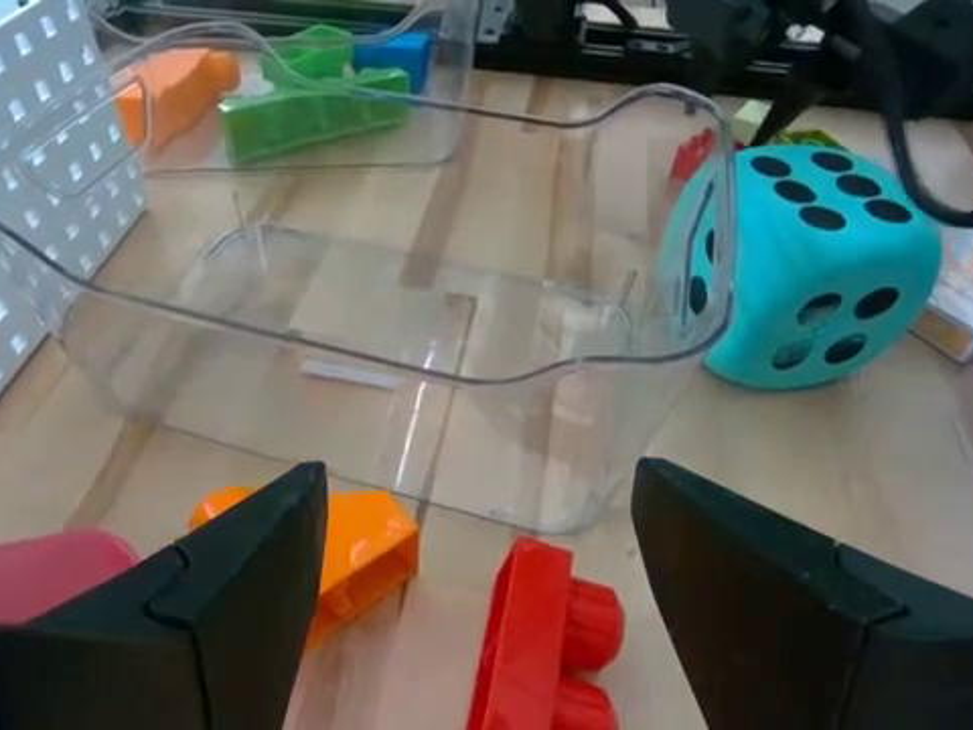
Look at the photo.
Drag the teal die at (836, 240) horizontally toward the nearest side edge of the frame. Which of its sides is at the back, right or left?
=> Left
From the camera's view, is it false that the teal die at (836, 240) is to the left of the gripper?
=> Yes
